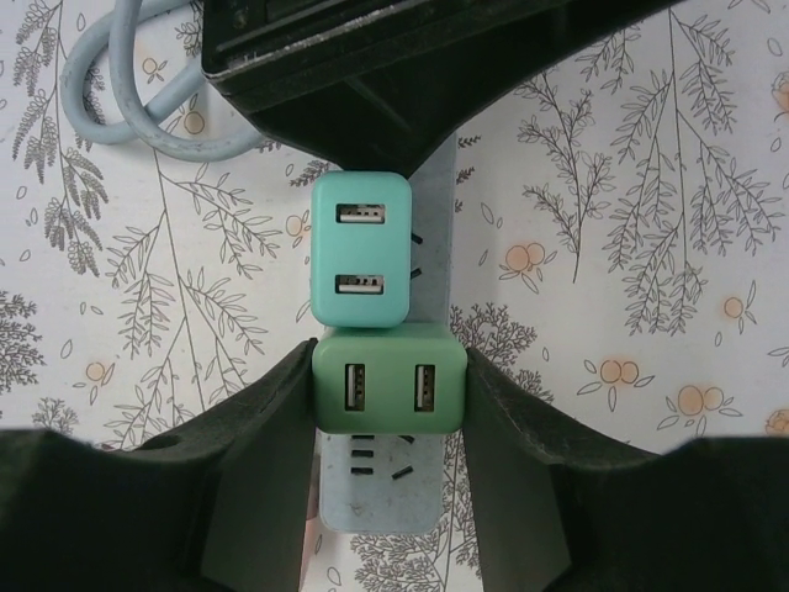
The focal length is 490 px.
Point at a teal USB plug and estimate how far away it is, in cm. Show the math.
Location: (360, 258)
Edge pixels: (359, 327), (362, 172)
Size in pixels = sqrt((362 - 359)^2 + (327 - 172)^2) = 155 px
Actual size: about 3.9 cm
Distance from the camera = focal length * actual size / size in pixels = 490 * 3.9 / 155 = 12.3 cm
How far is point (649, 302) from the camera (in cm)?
20.1
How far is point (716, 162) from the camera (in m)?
0.200
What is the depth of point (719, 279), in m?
0.202
